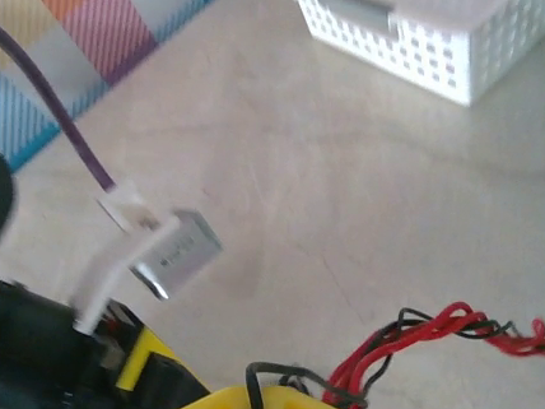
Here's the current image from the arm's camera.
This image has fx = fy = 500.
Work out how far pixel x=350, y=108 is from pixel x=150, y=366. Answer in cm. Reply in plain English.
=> The 3D distance between pixel x=350, y=108 and pixel x=150, y=366 comes to 31 cm.
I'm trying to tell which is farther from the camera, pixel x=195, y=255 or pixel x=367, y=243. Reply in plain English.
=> Of pixel x=195, y=255 and pixel x=367, y=243, the one with the larger depth is pixel x=367, y=243.
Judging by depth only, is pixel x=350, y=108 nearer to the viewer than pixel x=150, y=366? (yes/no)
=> no
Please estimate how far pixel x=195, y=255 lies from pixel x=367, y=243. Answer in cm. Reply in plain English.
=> The vector from pixel x=195, y=255 to pixel x=367, y=243 has a length of 16 cm.
